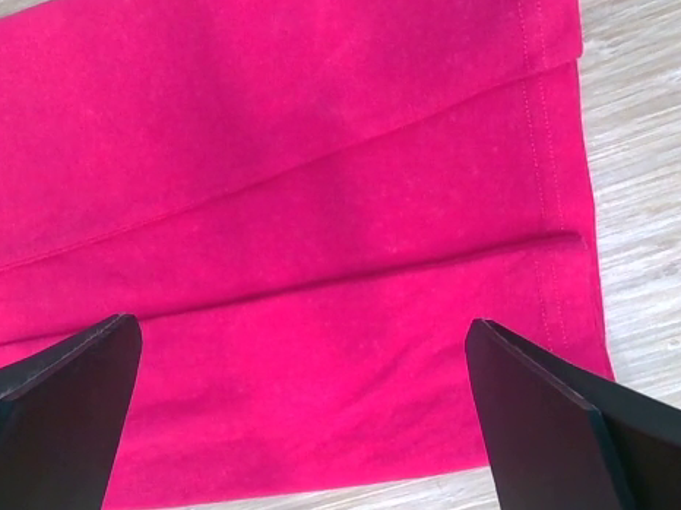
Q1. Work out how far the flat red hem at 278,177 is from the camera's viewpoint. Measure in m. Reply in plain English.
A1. Roughly 0.262 metres from the viewpoint.

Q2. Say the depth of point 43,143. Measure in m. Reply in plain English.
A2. Looks like 0.261 metres.

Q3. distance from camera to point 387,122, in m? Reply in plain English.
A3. Roughly 0.255 metres.

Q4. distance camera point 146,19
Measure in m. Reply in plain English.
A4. 0.251 metres from the camera.

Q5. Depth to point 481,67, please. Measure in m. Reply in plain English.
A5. Estimated at 0.249 metres.

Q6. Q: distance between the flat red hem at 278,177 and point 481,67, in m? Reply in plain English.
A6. About 0.100 metres.

